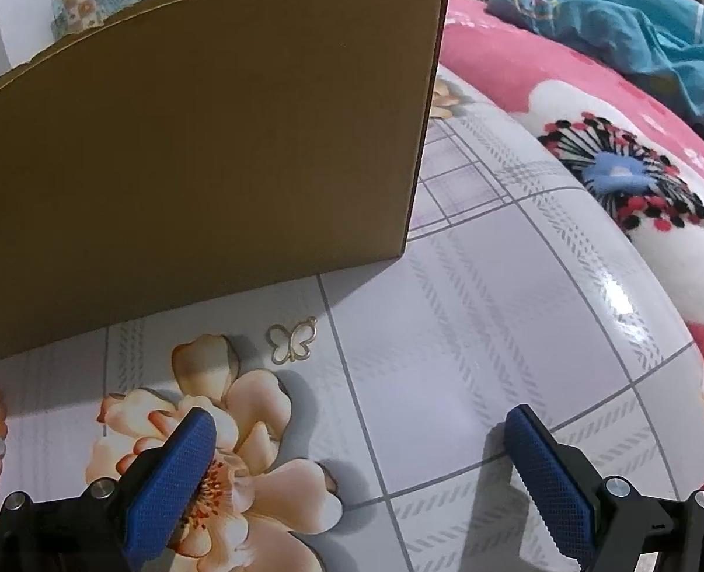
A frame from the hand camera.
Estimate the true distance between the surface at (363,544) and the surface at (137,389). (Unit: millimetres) 100mm.
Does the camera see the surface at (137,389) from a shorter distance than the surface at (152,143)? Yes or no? No.
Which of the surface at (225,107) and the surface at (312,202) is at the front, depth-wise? The surface at (225,107).
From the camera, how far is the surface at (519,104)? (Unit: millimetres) 224mm.
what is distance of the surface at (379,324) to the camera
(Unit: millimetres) 134mm.
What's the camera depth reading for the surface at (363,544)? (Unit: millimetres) 88mm.
